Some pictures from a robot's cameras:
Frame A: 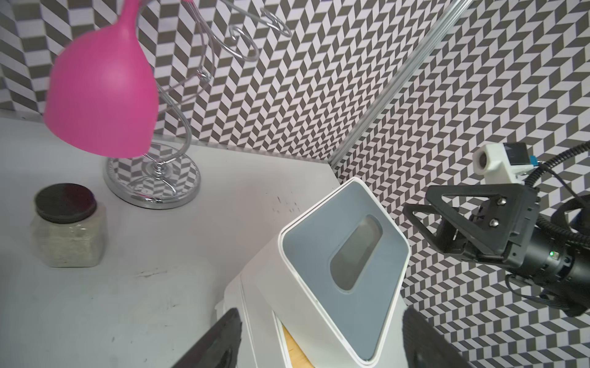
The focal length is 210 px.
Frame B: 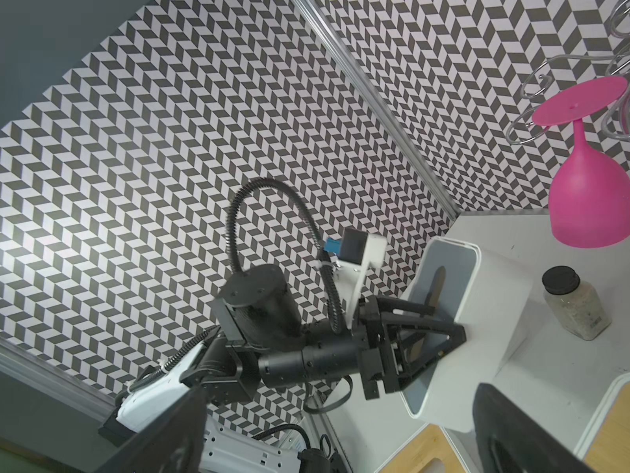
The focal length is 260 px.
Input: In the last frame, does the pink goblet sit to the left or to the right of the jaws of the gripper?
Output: right
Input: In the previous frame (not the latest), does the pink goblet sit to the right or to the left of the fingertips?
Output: left
